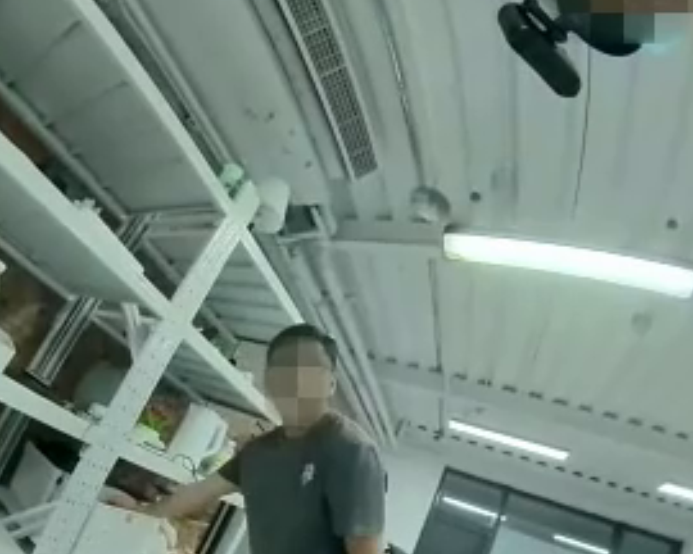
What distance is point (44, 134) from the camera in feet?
3.696

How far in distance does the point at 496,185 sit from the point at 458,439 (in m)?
3.842

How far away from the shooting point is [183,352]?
1362 millimetres

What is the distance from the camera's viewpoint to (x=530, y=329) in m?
2.883

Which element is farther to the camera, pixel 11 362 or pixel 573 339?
pixel 573 339

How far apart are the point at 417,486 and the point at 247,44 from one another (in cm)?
499.7

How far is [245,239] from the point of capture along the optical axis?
1.351 metres

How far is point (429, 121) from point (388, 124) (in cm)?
20.3

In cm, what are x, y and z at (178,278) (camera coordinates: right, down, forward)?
(-80.9, -1.9, 179.2)

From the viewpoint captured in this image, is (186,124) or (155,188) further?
(186,124)

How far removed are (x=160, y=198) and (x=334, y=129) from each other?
0.818m

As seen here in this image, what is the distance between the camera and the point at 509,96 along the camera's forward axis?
68.23 inches

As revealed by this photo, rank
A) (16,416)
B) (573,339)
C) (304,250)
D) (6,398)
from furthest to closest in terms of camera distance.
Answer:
(573,339) > (304,250) > (16,416) > (6,398)

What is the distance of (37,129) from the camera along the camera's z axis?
1.108 m

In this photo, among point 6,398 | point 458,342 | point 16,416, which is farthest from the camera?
point 458,342

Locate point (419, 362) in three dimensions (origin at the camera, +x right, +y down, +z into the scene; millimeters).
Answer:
(725, 806, 3795)

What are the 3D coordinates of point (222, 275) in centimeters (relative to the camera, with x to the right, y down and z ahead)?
(-53.6, -1.9, 165.7)

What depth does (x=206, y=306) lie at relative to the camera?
1.974 meters

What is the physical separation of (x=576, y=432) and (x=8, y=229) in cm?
430.2

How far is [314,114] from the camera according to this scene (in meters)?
1.789

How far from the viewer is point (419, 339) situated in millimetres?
3489

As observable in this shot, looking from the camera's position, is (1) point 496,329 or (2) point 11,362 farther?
(1) point 496,329

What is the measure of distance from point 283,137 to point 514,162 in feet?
3.633
